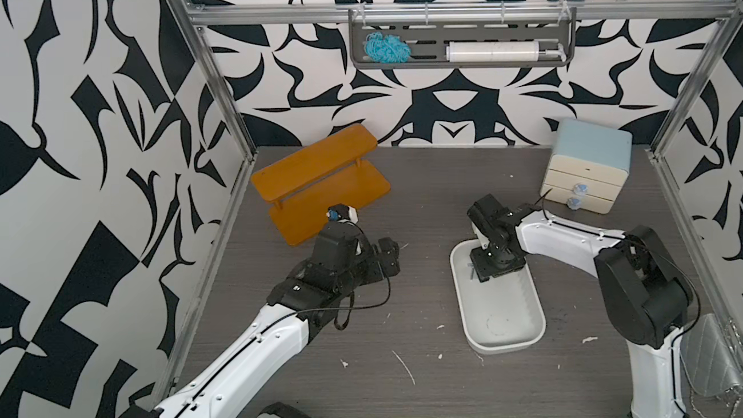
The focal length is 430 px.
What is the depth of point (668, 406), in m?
0.616
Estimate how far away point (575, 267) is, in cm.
62.7
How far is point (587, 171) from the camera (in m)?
0.992
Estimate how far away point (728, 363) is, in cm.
76.7
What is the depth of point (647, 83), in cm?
110.8
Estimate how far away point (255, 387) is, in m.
0.492
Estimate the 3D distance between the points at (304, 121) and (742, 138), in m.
1.065
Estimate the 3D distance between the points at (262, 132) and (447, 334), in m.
0.755
